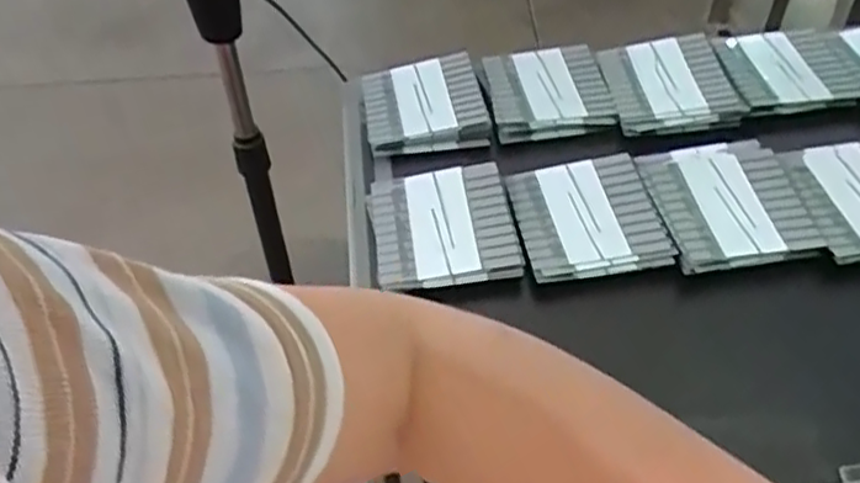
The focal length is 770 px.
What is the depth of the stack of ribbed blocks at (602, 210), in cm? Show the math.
Opposite edges: (520, 233), (654, 207)
True size ≈ 7.8 cm
Apparent size = √((654 − 520)² + (233 − 207)²) = 136 px
Distance from the camera = focal length × true size / apparent size = 770 × 7.8 / 136 = 44.2 cm
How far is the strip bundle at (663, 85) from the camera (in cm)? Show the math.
Opposite edges: (597, 53), (748, 112)
True size ≈ 10.7 cm
Apparent size = √((748 − 597)² + (112 − 53)²) = 162 px
Distance from the camera = focal length × true size / apparent size = 770 × 10.7 / 162 = 50.9 cm
